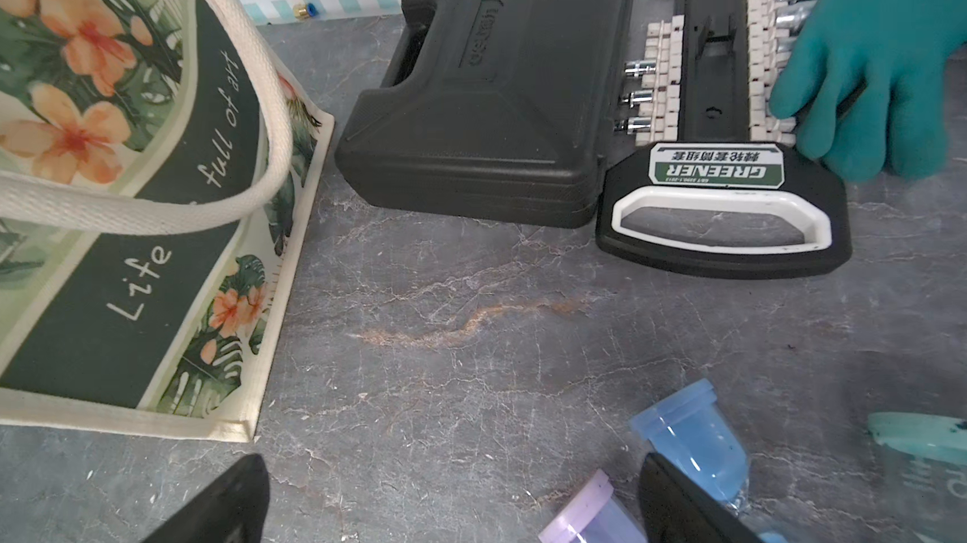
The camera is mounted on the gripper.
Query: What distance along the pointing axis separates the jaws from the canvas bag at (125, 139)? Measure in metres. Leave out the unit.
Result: 0.129
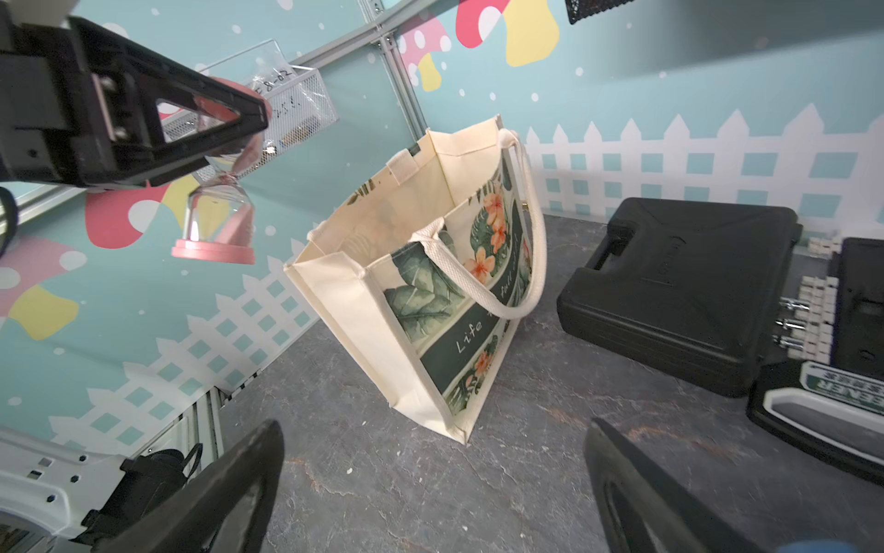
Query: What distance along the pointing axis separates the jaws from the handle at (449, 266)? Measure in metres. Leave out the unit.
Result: 0.175
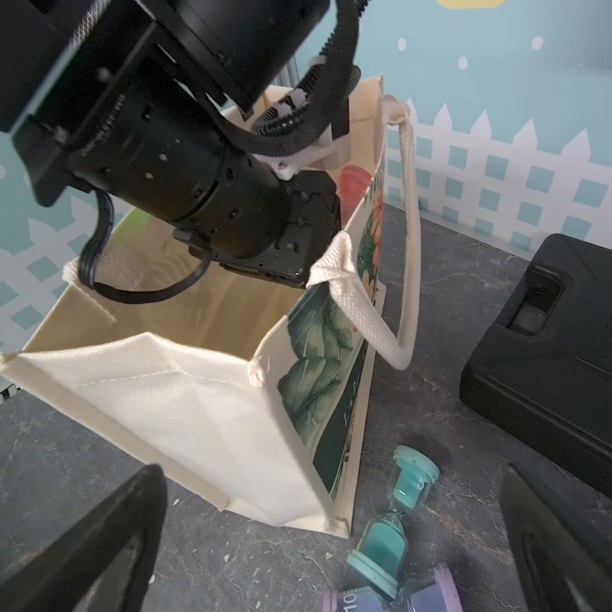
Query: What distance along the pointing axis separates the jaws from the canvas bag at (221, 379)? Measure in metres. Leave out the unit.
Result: 0.053
